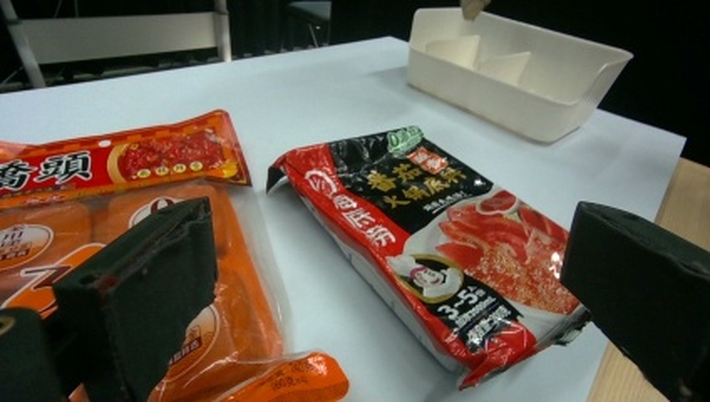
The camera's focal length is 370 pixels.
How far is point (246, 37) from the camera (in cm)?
235.3
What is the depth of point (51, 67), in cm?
168.9
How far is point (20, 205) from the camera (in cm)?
21.1
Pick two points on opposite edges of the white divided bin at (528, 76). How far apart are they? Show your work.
True size ≈ 22.7 cm
Edge pixels: (410, 48), (599, 100)
Size in the image = √((599 − 410)² + (100 − 48)²) = 196 px
